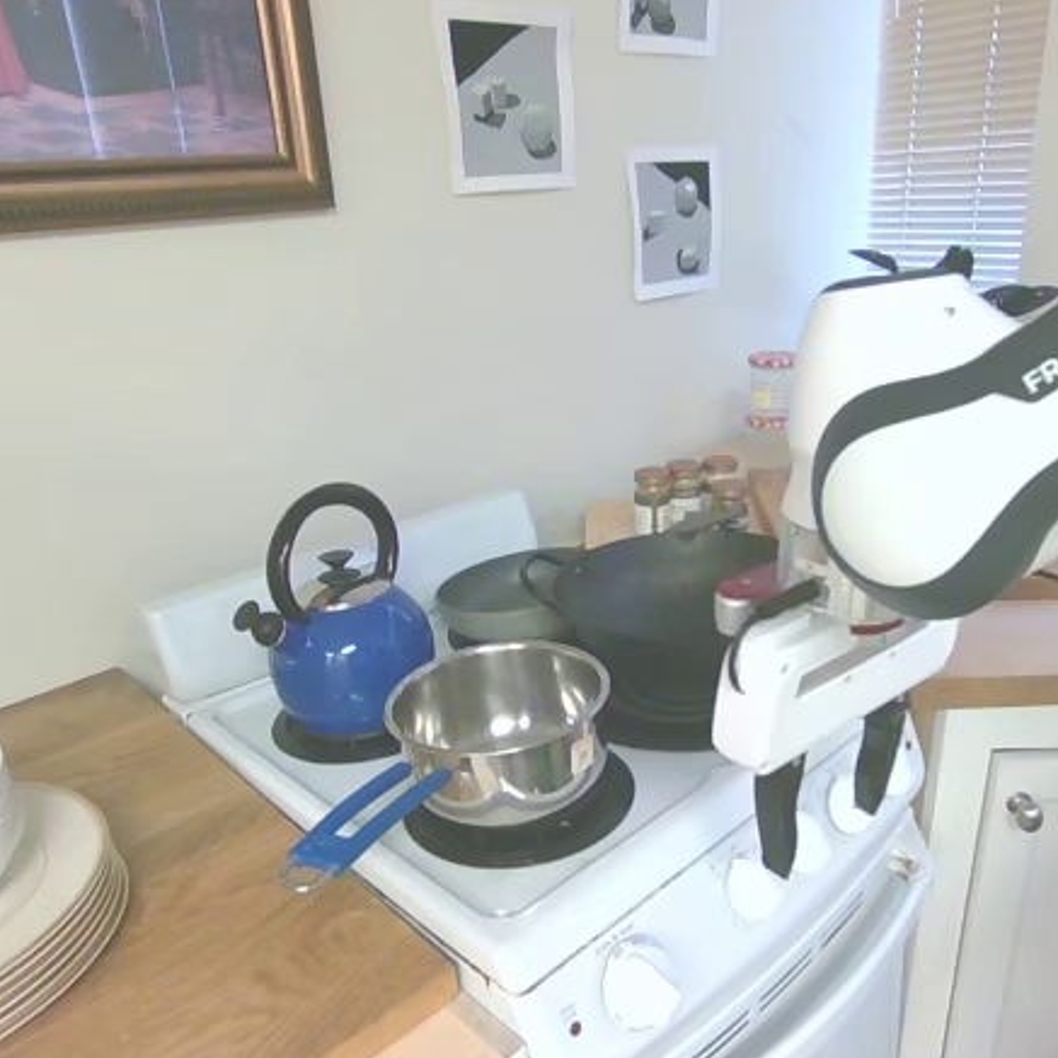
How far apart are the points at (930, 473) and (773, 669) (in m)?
0.162
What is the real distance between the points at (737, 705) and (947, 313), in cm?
22.2
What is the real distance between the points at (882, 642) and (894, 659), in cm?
1.8
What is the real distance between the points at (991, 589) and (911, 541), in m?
0.037
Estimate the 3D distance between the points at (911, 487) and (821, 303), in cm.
15.6
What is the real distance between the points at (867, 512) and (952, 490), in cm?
3.4
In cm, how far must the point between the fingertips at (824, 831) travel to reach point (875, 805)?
4.2
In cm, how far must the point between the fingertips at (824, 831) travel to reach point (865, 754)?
5.8
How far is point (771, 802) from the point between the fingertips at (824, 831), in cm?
7.2
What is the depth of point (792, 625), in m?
0.513
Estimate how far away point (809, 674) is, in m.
0.523
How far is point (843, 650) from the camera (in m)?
0.538
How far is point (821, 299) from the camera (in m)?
0.490
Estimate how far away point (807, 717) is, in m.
0.529
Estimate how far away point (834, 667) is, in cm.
53.6
